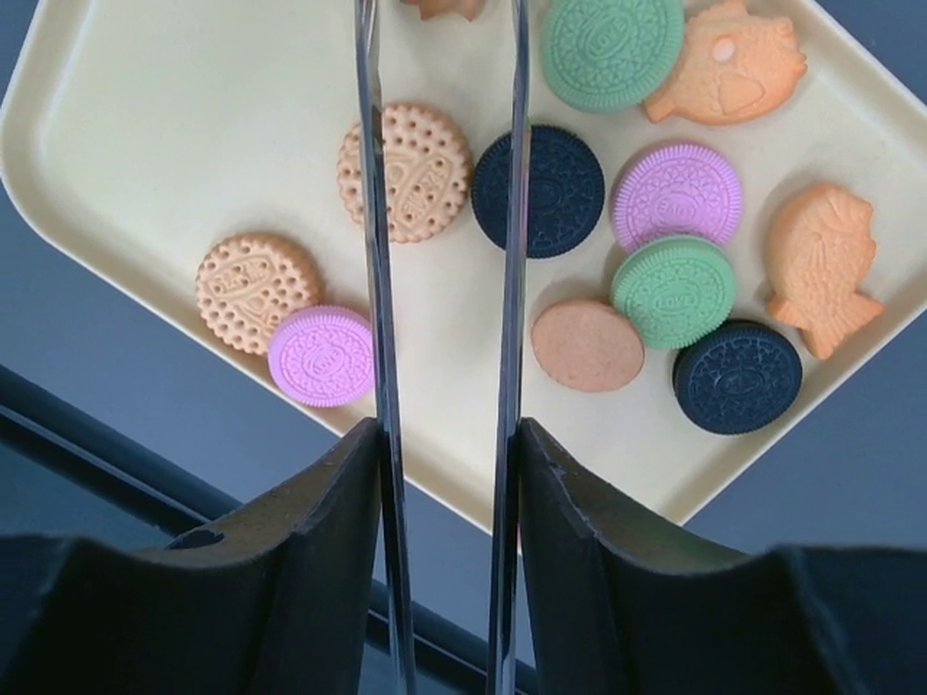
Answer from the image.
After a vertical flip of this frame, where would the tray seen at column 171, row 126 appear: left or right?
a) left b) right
a) left

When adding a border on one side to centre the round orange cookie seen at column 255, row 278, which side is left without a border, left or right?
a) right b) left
a) right

